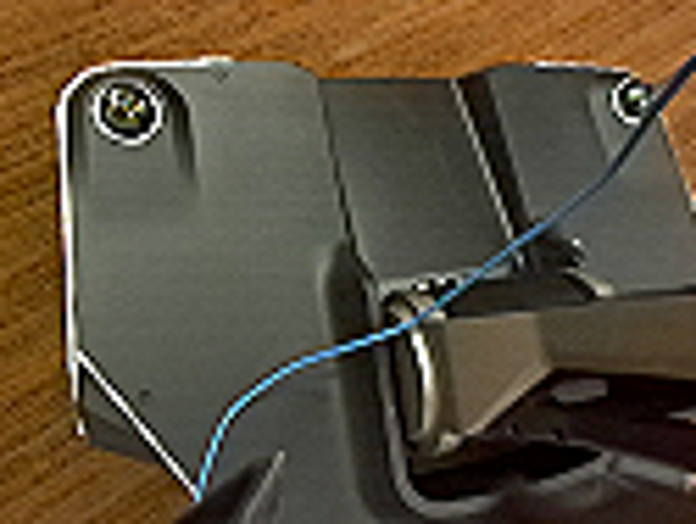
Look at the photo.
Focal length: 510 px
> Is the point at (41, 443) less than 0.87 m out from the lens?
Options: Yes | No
Yes
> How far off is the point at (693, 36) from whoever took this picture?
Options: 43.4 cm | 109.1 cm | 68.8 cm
109.1 cm
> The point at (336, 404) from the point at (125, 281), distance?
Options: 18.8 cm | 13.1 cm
18.8 cm
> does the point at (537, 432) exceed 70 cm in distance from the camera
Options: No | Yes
No
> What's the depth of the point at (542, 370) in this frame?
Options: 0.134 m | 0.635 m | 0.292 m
0.292 m
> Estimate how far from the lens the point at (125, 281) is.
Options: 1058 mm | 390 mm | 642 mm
390 mm
